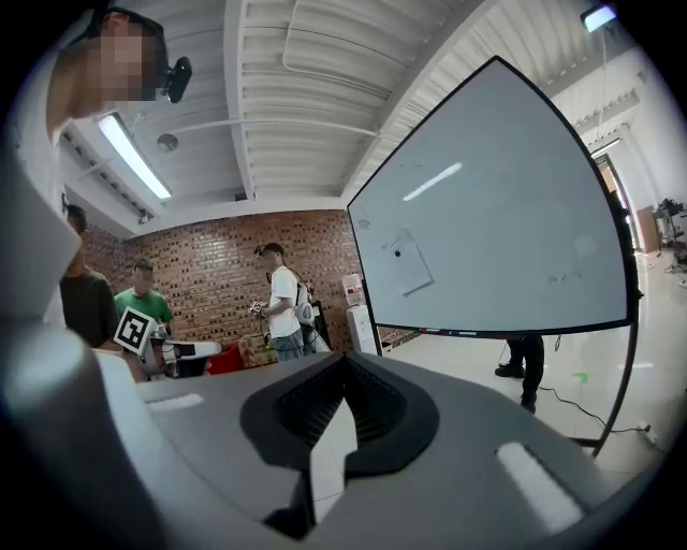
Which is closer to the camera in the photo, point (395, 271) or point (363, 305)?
point (395, 271)

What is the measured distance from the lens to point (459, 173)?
1.437 feet

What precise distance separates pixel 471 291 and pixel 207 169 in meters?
2.686

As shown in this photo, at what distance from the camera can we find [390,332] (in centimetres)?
239.1

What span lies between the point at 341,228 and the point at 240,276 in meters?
1.599

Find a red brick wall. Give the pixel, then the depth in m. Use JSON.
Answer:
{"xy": [204, 269], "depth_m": 1.729}

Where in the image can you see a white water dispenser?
[355, 317]

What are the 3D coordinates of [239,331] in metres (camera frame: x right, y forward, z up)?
(-1.313, 1.787, -0.714)

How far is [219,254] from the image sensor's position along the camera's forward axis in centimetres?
182.3

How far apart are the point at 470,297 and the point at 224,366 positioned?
1839mm

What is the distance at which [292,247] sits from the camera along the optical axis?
7.113 ft

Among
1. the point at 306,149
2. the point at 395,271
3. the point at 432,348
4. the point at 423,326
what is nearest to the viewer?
the point at 423,326

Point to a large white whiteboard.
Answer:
[505, 215]

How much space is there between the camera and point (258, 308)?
4.067 feet

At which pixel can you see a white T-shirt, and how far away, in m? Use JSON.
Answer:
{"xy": [282, 284], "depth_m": 1.276}

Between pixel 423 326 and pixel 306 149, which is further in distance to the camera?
pixel 306 149

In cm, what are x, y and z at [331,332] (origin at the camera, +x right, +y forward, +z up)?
(-18.0, 217.9, -80.1)

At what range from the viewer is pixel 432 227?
0.591 meters

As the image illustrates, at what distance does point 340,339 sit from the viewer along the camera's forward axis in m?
2.208

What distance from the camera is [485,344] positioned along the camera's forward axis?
1518 millimetres

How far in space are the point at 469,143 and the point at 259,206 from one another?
7.955ft
